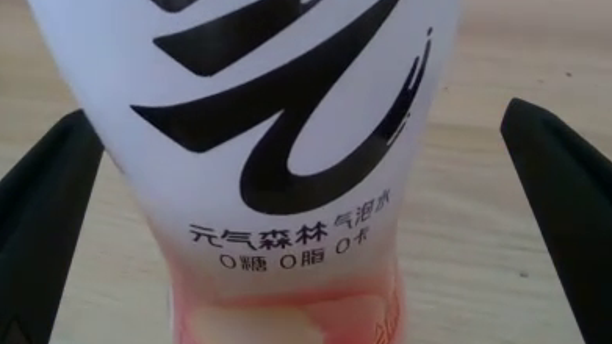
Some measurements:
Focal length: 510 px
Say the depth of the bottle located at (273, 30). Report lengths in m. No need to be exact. 0.05
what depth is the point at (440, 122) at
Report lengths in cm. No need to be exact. 24
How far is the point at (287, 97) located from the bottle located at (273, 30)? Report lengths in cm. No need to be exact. 1
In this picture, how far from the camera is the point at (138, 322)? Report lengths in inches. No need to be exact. 7
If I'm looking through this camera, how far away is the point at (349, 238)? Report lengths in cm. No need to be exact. 9
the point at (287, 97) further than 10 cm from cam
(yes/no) no
